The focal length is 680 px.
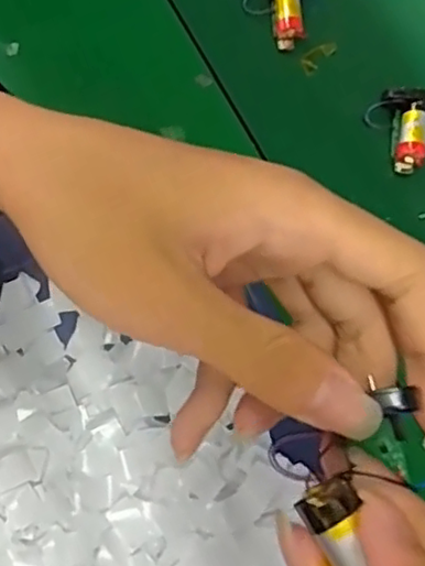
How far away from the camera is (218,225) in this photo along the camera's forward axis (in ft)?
0.591

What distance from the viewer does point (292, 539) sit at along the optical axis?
0.182m

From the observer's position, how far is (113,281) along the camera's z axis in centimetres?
18.0

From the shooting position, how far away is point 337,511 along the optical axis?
0.171 m

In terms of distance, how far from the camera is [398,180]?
42.8 centimetres

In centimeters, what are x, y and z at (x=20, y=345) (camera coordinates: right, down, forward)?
(-10.4, 3.3, 35.6)

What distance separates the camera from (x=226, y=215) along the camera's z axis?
179 mm

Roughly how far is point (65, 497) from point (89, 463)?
2.0 centimetres

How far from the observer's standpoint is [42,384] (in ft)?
1.148

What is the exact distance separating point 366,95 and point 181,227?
293 millimetres

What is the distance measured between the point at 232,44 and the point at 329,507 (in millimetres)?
345

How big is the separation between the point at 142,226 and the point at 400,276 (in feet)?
0.232

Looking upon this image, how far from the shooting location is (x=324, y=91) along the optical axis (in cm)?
43.8

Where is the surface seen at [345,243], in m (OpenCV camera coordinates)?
(0.034, -0.011, 0.186)

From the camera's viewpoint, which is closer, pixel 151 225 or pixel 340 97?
pixel 151 225

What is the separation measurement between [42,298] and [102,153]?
0.639ft

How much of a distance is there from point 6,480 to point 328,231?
0.746ft

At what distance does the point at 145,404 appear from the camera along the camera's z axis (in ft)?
1.179

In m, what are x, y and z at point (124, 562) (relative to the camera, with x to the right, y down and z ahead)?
(-0.044, 0.133, 0.334)
